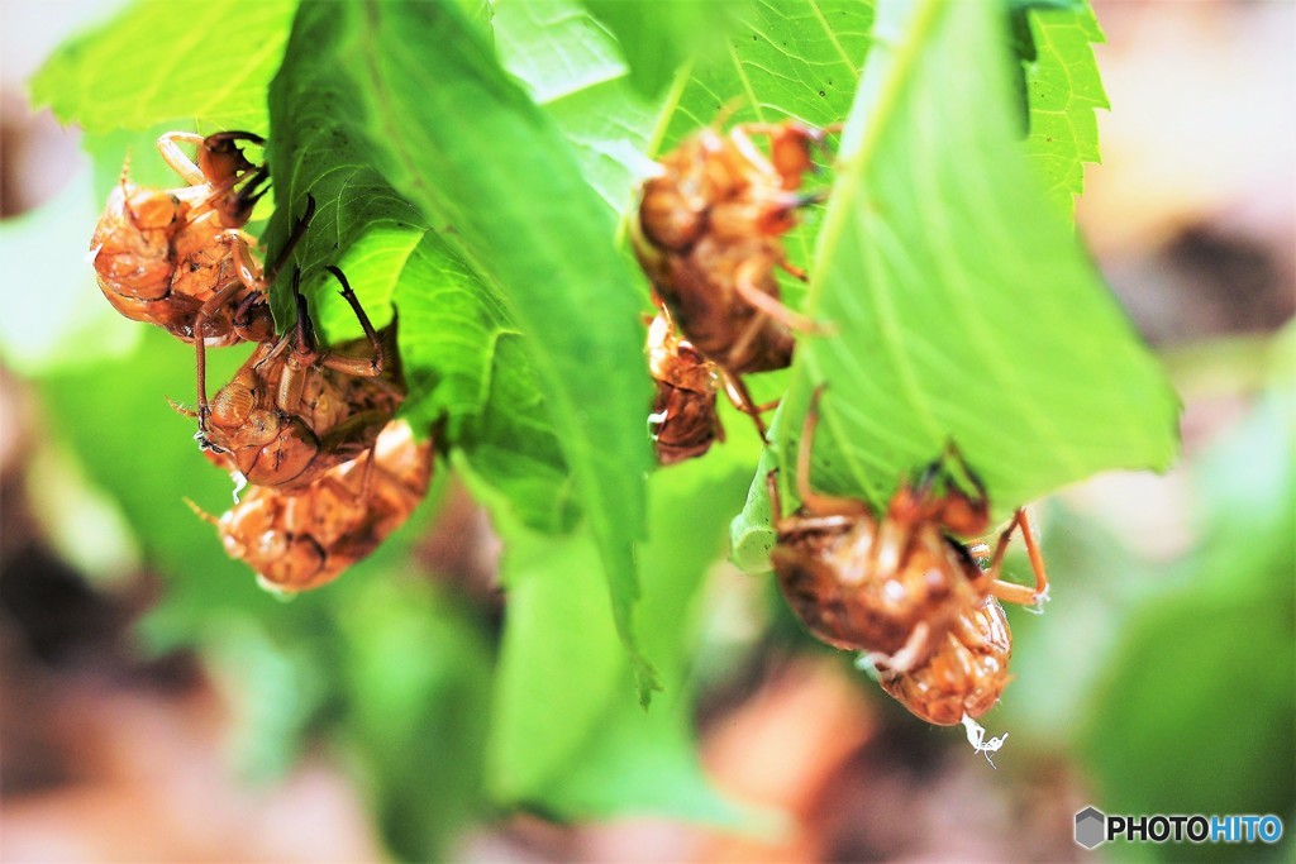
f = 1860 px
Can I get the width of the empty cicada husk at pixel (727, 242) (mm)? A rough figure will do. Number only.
13

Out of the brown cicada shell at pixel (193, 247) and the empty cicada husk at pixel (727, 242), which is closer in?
empty cicada husk

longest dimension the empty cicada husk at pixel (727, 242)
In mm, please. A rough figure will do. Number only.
26

